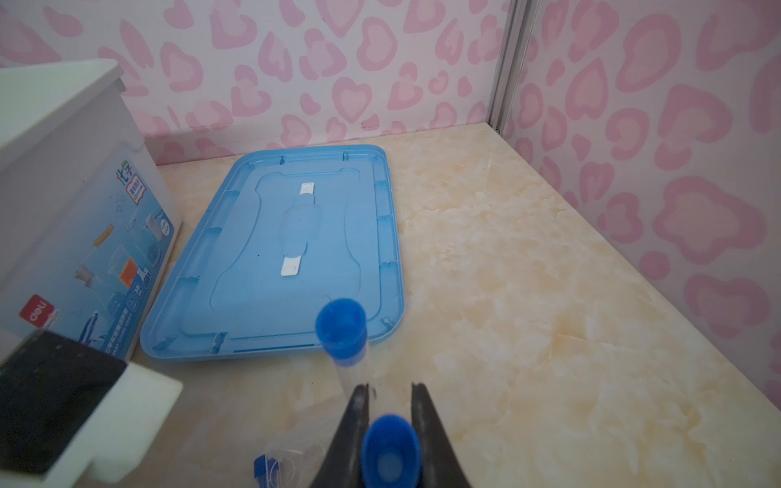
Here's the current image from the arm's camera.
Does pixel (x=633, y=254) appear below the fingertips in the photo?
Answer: No.
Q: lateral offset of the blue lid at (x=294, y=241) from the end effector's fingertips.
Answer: Left 0.111 meters.
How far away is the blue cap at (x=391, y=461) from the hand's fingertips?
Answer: 0.025 meters.
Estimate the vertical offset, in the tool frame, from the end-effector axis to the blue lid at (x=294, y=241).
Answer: Down 0.059 meters.
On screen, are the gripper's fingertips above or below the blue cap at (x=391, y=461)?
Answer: Above.
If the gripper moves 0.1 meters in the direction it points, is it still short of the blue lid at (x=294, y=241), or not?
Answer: Yes.
